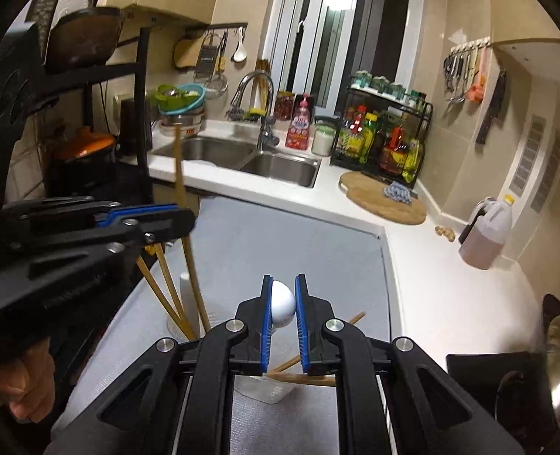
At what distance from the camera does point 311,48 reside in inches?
35.19

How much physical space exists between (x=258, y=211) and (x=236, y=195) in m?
0.089

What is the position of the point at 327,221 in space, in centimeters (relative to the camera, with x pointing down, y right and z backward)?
(-1.7, 13.6, -63.6)

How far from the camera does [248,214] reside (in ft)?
2.047

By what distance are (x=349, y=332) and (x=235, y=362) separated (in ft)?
0.139

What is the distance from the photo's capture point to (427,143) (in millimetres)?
793

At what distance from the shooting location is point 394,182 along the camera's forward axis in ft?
2.539

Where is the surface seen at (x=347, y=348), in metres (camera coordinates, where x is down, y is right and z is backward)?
(0.042, 0.023, -0.068)

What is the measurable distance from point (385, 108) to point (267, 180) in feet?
2.214

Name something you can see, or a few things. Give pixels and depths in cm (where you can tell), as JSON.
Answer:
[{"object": "holder", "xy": [186, 307], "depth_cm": 21.0}, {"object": "chopstick", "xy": [180, 178]}, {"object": "clear container", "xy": [262, 390]}, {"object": "white spoon", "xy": [283, 303], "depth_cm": 11.0}]

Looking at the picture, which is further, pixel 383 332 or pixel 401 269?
pixel 401 269

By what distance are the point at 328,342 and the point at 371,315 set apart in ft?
1.271

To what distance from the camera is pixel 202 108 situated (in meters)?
1.023

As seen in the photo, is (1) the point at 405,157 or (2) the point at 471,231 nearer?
(2) the point at 471,231

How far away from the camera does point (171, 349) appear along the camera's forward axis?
0.210 feet

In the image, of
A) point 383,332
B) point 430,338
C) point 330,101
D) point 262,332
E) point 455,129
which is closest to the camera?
point 262,332

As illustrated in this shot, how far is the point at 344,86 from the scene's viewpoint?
0.957 metres

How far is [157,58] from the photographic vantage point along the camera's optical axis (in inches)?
32.20
